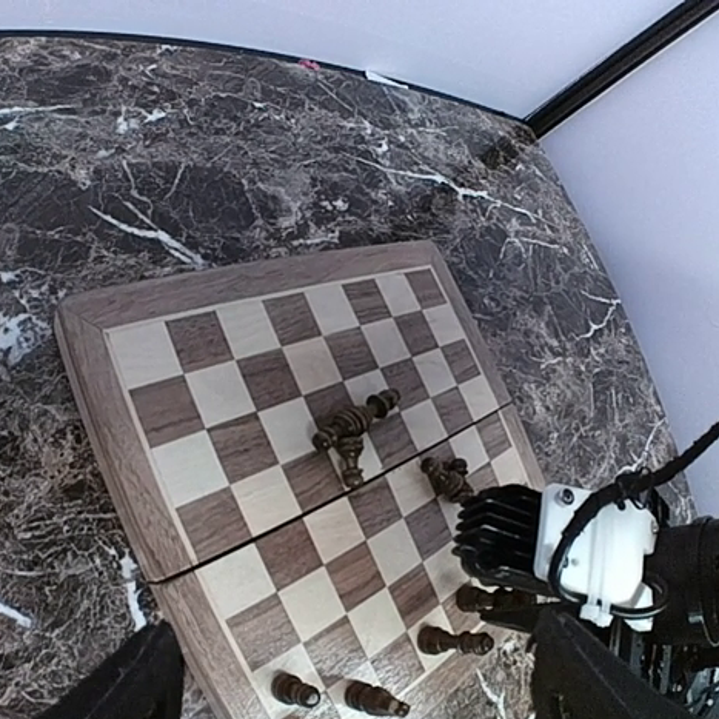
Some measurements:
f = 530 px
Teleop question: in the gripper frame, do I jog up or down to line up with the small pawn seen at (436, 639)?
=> down
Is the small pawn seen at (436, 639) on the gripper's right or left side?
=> right
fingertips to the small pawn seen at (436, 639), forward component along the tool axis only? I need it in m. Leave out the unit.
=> 0.123
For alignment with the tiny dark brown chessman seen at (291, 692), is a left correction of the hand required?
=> yes
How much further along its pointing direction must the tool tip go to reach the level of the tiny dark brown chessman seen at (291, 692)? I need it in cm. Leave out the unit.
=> 7.2
